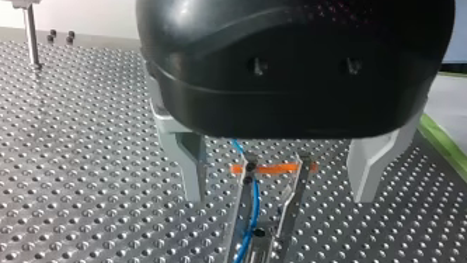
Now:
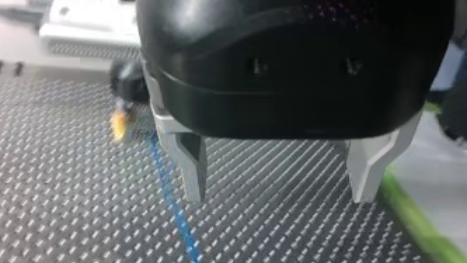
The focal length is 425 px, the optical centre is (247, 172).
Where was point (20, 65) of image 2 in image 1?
[71, 35]
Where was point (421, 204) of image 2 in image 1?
out of view
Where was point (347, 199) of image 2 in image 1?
[402, 160]
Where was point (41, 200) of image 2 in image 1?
[94, 149]
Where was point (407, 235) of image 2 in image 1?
out of view
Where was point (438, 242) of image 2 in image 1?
out of view
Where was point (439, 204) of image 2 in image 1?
out of view
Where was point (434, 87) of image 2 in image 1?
out of view
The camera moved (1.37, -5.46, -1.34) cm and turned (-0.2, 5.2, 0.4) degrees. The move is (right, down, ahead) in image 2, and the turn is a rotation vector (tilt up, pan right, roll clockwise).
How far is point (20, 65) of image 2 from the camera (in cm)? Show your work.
In image 1: (71, 35)
Lens distortion: small
Corrected for the turn = (71, 35) rotated by (0.2, -5.2, -0.4) degrees = (23, 29)
Shift in y = 29 − 65 = -36 px
Pixels from centre = 29 − 172 = -143 px
Depth = (focal length × move down − pixels from centre × move ahead) ÷ shift = (425 × (-5.46) − (-143) × (-1.34)) ÷ (-36) = (-2320.5 − 191.62) ÷ (-36) = -2512.12 ÷ (-36) = 69.8 cm
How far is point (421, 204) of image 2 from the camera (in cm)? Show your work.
In image 1: out of view, so can't triangulate
Depth ≈ 61.0 cm
